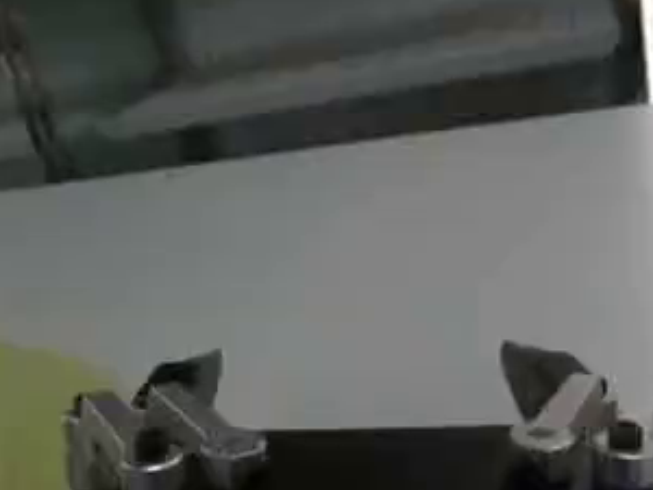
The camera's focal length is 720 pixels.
Question: Pixel <368, 423> — depth, in m? Return JSON.
Answer: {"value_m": 0.294}

Question: Tell me the distance from the viewpoint to pixel <3, 164>. Report lengths in m. Return JSON.
Answer: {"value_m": 1.856}

Question: depth of pixel <40, 94>
Report lengths in m. Return JSON.
Answer: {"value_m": 1.228}

Question: How far back from the lens is pixel <229, 412>, in m? Return JSON.
Answer: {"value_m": 0.327}

Question: Please compute the straight-line distance between pixel <229, 412> and pixel <96, 308>. Report lengths in m. Return JSON.
Answer: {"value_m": 0.173}

Question: Taking 0.22 meters as the threshold, is pixel <186, 247> beyond it from the camera? Return JSON.
Answer: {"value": true}

